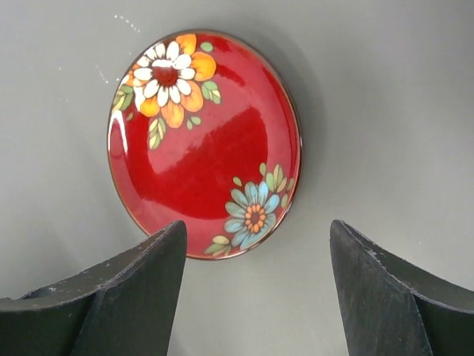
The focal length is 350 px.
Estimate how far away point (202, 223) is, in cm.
25.0
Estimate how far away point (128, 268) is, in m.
0.091
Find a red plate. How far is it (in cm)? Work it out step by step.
Location: (205, 140)
Edge pixels: (204, 31), (204, 258)
Size in the image = 258 - 31 = 227 px
Real size ≈ 15.5 cm
Distance from the camera = focal length * real size / size in the image = 350 * 15.5 / 227 = 23.9 cm
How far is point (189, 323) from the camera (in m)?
0.287
